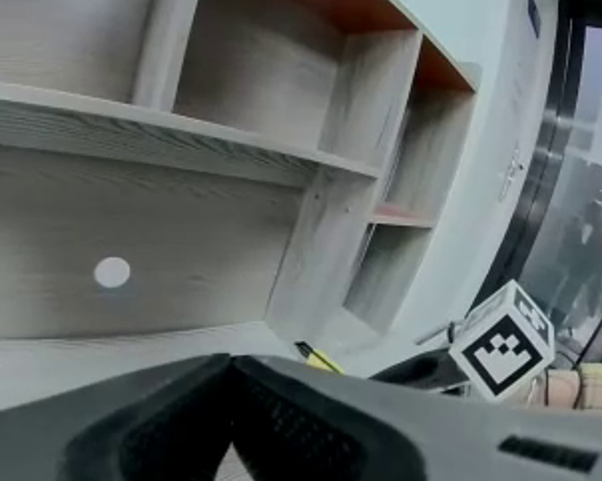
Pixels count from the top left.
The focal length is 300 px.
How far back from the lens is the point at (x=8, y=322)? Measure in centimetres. Roughly 28.5 cm from the viewpoint.
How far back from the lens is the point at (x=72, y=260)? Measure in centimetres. Roughly 31.9 cm from the viewpoint.
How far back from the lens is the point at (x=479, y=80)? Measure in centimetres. Roughly 52.8 cm from the viewpoint.
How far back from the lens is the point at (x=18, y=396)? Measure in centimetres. Roughly 23.8 cm from the viewpoint.
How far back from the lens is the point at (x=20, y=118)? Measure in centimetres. Roughly 20.4 cm from the viewpoint.
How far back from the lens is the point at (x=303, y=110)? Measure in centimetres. Roughly 45.2 cm from the viewpoint.
